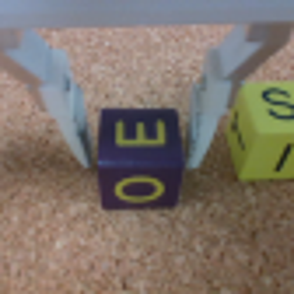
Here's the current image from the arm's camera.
Query: What width must the gripper clear to close on the purple block? No need to be exact. Say it as you would aloud.
Result: three centimetres
